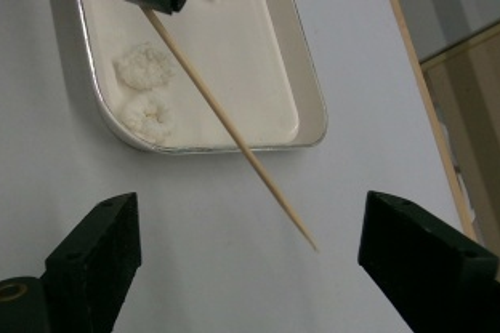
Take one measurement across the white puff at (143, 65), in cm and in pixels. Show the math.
Real size ≈ 2.2 cm
Edges: (137, 45), (151, 88)
Apparent size = √((151 − 137)² + (88 − 45)²) = 45 px
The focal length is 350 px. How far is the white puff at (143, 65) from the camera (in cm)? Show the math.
Distance = focal length × real size / apparent size = 350 × 2.2 / 45 = 17.1 cm
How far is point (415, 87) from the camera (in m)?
0.383
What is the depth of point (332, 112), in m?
0.264
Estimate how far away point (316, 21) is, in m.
0.288
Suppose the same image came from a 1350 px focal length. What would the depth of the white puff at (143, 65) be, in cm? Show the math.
Distance = focal length × real size / apparent size = 1350 × 2.2 / 45 = 66.0 cm
